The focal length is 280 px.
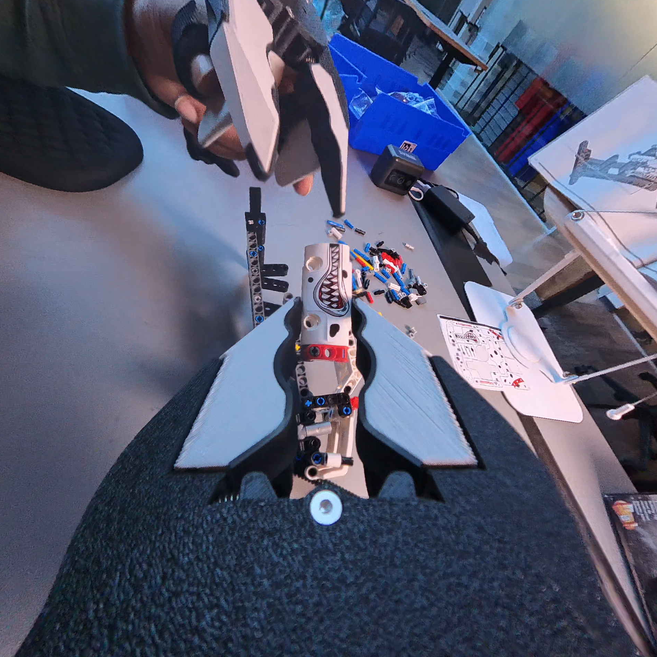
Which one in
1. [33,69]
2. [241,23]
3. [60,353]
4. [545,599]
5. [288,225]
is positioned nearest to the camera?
[545,599]

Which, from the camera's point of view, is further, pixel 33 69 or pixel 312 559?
pixel 33 69

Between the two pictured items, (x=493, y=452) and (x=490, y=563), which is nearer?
(x=490, y=563)

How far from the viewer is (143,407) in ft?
0.62

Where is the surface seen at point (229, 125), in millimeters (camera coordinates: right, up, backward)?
(-51, 103, -141)

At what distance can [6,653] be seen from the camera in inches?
4.83

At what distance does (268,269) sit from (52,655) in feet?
0.68

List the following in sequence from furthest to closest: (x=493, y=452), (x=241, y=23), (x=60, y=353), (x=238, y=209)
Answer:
(x=238, y=209) → (x=60, y=353) → (x=241, y=23) → (x=493, y=452)

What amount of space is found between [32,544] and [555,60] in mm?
5684

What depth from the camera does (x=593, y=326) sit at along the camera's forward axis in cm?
250.4

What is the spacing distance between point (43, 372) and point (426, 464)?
0.23m

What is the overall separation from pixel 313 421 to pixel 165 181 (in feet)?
1.00

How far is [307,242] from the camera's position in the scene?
0.35 metres

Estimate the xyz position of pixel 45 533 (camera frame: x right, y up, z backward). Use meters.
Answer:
(-0.148, -0.107, -0.145)

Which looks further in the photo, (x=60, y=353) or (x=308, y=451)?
(x=60, y=353)

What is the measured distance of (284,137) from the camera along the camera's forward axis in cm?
19.1

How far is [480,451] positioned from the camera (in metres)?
0.07

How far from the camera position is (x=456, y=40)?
100.00 inches

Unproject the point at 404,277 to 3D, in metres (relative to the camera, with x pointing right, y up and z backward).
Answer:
(0.109, 0.074, -0.403)

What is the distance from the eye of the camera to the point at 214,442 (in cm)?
6.7

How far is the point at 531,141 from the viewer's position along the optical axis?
3.87 m

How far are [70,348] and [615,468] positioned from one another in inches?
24.87

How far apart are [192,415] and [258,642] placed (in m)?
0.05
